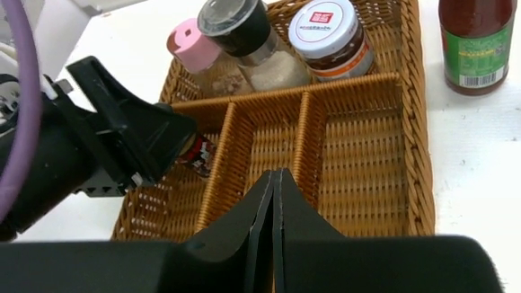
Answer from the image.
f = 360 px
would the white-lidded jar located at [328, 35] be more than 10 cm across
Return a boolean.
False
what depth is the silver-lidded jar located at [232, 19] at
Approx. 29.6 cm
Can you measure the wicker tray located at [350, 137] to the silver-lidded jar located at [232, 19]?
Approx. 15.6 cm
